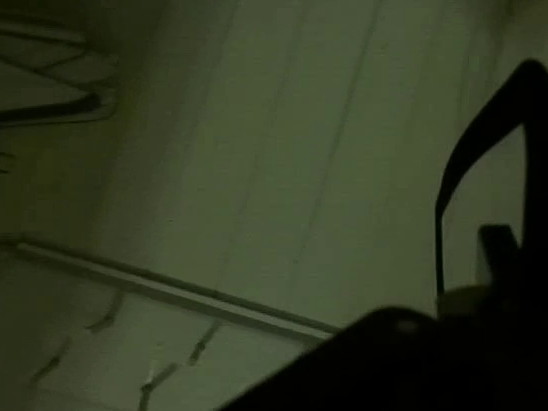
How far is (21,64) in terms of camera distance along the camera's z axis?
35.08 inches

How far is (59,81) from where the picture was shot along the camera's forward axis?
0.89 meters

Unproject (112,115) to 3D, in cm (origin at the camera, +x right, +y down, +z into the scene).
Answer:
(-18.5, -10.6, 89.8)

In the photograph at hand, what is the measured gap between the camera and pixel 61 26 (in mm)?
894

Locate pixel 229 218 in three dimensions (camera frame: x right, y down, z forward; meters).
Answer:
(-0.050, 0.015, 0.889)

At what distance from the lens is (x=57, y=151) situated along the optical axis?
89.9 centimetres

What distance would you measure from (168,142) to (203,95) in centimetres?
6.9

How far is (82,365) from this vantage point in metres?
0.89

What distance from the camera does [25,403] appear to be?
35.20 inches

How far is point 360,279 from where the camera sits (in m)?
0.88

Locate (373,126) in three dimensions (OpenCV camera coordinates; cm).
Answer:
(12.2, -9.6, 88.5)

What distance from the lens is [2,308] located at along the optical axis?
2.942 feet

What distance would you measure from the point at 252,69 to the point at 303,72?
0.06 m

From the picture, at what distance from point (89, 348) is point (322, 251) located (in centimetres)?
28.7

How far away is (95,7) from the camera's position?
90.2cm

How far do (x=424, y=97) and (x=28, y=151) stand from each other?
0.47 metres

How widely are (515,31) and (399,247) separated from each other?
0.31 metres

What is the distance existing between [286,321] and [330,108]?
26.0 centimetres
